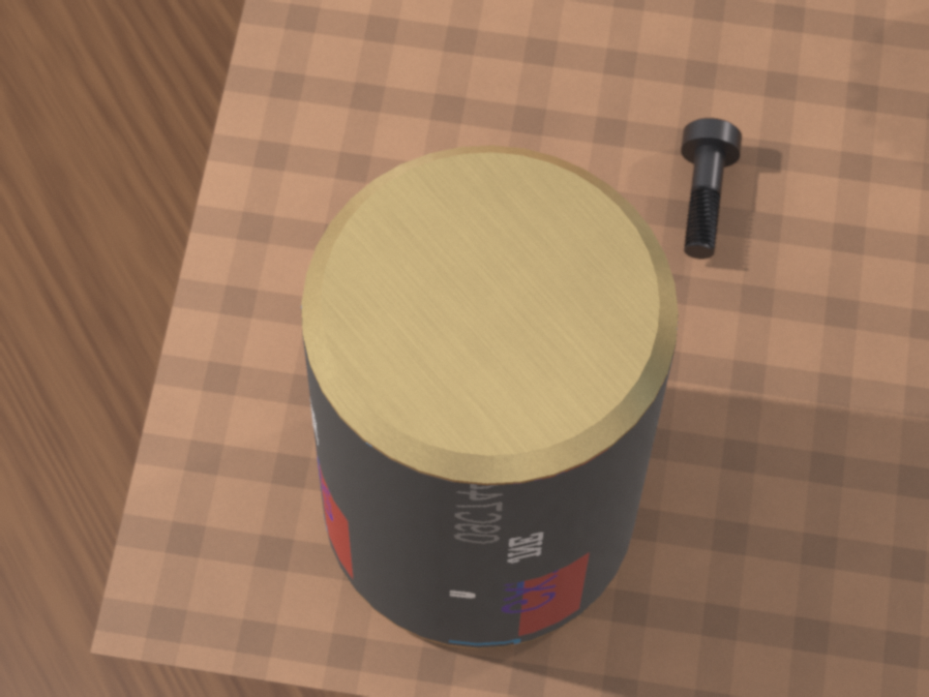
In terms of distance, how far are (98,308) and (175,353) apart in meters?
0.746

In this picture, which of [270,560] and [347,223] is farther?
[270,560]

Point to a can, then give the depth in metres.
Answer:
[485,389], 0.430 metres

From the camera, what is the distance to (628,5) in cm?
59.9

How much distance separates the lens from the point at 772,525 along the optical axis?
0.537 metres

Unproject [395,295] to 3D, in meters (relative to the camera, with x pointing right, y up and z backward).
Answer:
(-0.013, 0.010, -0.438)

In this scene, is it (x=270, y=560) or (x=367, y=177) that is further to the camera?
(x=367, y=177)

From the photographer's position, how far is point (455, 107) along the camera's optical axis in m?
0.585

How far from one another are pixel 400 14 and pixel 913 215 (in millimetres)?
144

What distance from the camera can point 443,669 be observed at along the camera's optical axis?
520 mm

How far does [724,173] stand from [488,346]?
0.163 metres

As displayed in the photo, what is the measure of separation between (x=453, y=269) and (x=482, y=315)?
0.011 metres

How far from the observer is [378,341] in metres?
0.434

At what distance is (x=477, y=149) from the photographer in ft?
1.492

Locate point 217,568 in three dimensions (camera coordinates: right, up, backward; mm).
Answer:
(-58, -52, -530)

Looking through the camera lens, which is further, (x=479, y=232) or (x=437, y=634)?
(x=437, y=634)

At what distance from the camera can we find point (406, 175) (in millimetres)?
450

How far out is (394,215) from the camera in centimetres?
44.6
